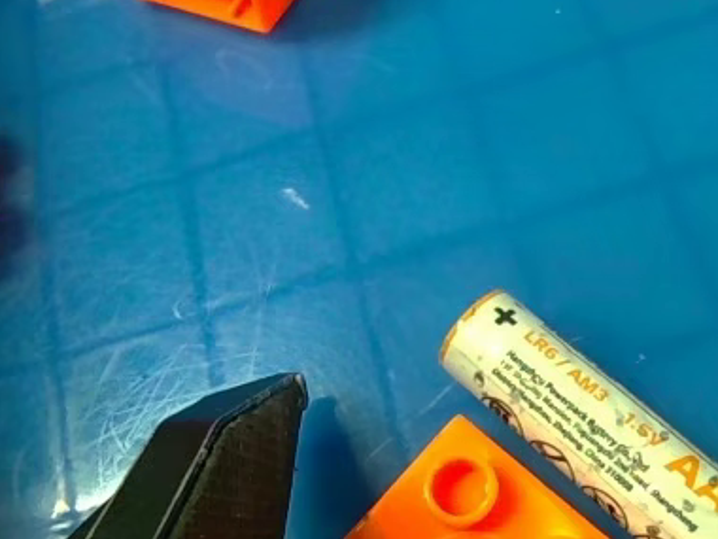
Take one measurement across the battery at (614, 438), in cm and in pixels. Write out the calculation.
Real size ≈ 1.4 cm
Endpoints: (578, 483), (643, 405)
Apparent size = √((643 − 578)² + (483 − 405)²) = 102 px
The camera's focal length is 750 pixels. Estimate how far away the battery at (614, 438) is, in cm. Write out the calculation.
Depth = focal length × real size / apparent size = 750 × 1.4 / 102 = 10.3 cm
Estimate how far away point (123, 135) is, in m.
0.131
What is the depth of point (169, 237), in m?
0.123
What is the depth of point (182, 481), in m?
0.069
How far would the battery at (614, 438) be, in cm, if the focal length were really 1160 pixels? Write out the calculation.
Depth = focal length × real size / apparent size = 1160 × 1.4 / 102 = 15.9 cm
